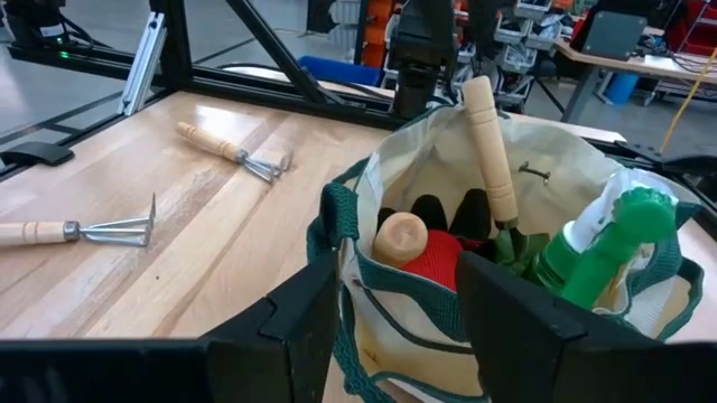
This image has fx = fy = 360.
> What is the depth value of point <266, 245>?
30.6 centimeters from the camera.
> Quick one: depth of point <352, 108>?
Approximately 51.9 centimeters.
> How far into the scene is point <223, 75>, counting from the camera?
Maybe 57.2 centimeters.
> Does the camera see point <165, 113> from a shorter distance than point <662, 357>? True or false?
false
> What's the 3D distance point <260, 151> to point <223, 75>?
The distance is about 22.1 centimeters.
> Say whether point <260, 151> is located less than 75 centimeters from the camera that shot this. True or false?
true
